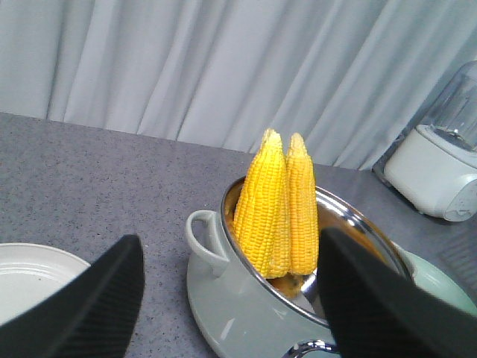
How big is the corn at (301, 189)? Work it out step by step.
True size ≈ 17.9 cm
Edge pixels: (300, 135), (305, 273)
Size in pixels = √((305 − 300)² + (273 − 135)²) = 138 px
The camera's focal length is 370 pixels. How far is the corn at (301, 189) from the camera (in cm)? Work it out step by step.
Depth = focal length × true size ÷ size in pixels = 370 × 17.9 ÷ 138 = 48.0 cm
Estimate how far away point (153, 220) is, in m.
0.54
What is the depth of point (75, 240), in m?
0.45
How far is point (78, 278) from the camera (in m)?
0.09
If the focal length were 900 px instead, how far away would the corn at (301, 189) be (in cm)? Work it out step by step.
Depth = focal length × true size ÷ size in pixels = 900 × 17.9 ÷ 138 = 116.7 cm
